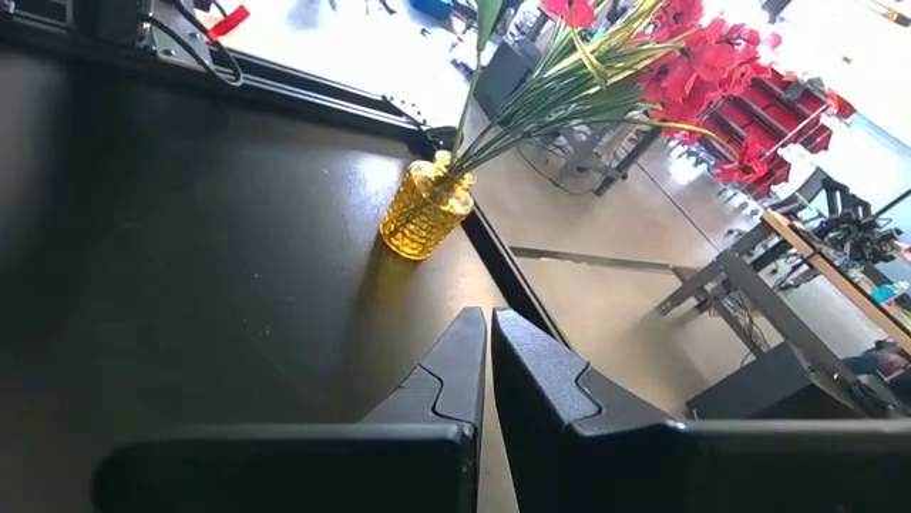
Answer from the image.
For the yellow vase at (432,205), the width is 6.5 centimetres.
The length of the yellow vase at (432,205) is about 9.2 centimetres.
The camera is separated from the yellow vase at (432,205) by 43.2 centimetres.
